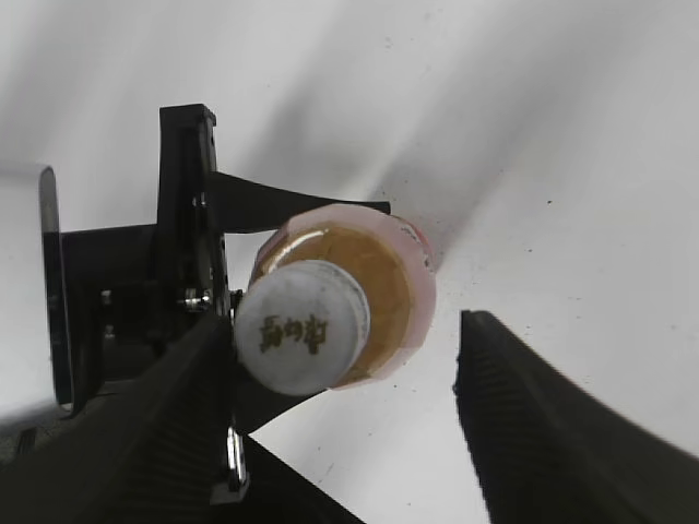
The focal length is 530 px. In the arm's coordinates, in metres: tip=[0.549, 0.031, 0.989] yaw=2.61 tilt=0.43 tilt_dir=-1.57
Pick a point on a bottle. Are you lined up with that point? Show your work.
Bottle: at (335, 310)
Where the gripper would land: (347, 354)
Offset right in the picture ≈ -0.002 m
Offset up in the picture ≈ 0.011 m
Picture right, in the arm's axes = (cos(yaw), sin(yaw)) = (cos(2.61), sin(2.61)) = (-0.862, 0.507)
Picture up, in the arm's axes = (-sin(yaw), cos(yaw)) = (-0.507, -0.862)
Move = offset right × picture right + offset up × picture up = -0.002 × (-0.862, 0.507) + 0.011 × (-0.507, -0.862) = (-0.004, -0.010) m
Target = tip + move = (0.549, 0.031) + (-0.004, -0.010) = (0.545, 0.021) m
Distance to move = √((-0.004)² + (-0.010)²) = 0.011 m
Lined up (within 0.02 m)? 0.011 < 0.02, so yes
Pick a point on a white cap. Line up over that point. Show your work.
White cap: at (301, 317)
Where the gripper would land: (347, 354)
Offset right in the picture ≈ -0.008 m
Offset up in the picture ≈ 0.009 m
Picture right, in the arm's axes = (cos(yaw), sin(yaw)) = (cos(2.61), sin(2.61)) = (-0.862, 0.507)
Picture up, in the arm's axes = (-sin(yaw), cos(yaw)) = (-0.507, -0.862)
Move = offset right × picture right + offset up × picture up = -0.008 × (-0.862, 0.507) + 0.009 × (-0.507, -0.862) = (0.002, -0.012) m
Target = tip + move = (0.549, 0.031) + (0.002, -0.012) = (0.551, 0.019) m
Distance to move = √(0.002² + (-0.012)²) = 0.012 m
Lined up before moving (within 0.02 m)? 0.012 < 0.02, so yes
